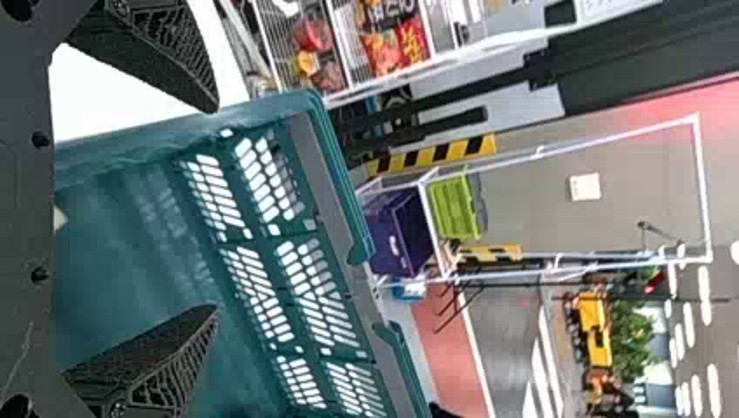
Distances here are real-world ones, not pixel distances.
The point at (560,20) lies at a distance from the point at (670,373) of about 4937 mm.
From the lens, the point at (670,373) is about 4292 mm away.
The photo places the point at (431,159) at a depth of 2146 mm.
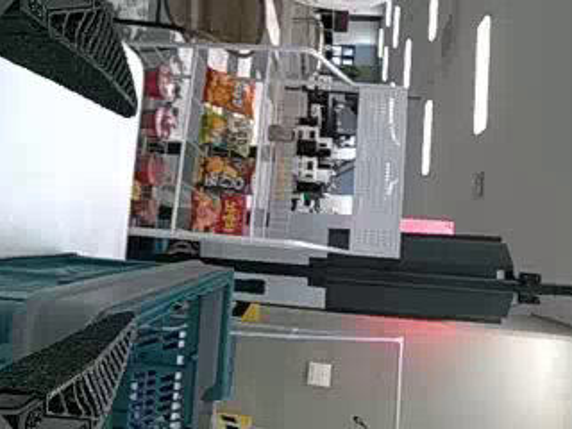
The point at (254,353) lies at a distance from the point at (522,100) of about 2999 mm.
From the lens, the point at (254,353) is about 2246 mm away.
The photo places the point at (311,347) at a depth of 2206 mm.
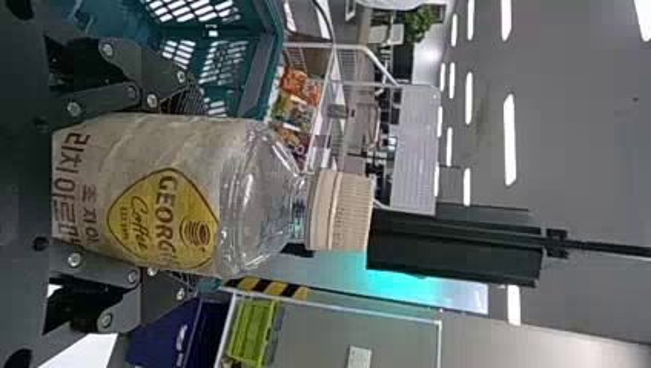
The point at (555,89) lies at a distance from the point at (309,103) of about 2975 mm.
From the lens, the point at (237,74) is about 553 mm away.
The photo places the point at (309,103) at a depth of 1746 mm.
